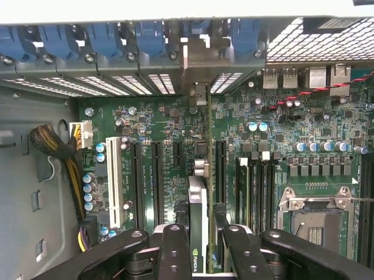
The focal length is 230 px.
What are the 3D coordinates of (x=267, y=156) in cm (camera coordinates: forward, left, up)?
(20.6, -7.2, -1.2)

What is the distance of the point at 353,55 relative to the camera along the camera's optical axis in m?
0.170

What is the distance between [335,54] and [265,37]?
3.55 inches

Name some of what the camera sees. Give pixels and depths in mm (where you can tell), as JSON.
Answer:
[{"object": "CPU socket", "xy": [315, 216], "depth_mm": 228}, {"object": "motherboard", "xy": [157, 134], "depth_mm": 223}, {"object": "gpu", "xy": [197, 195]}, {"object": "blue latches", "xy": [104, 38], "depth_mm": 97}]

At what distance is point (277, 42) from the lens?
0.453ft

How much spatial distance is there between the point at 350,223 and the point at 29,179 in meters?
0.291

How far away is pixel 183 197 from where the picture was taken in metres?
0.228

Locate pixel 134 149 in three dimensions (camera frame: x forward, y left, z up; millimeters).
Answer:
(218, 49, -6)

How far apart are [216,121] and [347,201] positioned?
0.153 meters

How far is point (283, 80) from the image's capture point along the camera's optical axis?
0.205m

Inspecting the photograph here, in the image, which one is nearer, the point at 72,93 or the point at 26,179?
the point at 26,179

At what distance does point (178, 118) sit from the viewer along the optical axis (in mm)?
222

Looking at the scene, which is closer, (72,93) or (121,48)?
(121,48)

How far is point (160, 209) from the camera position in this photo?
0.747 feet

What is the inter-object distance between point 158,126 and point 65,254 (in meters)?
0.144

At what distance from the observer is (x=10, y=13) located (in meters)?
0.069

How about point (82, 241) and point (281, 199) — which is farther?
point (281, 199)

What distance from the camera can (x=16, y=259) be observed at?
14.8 centimetres
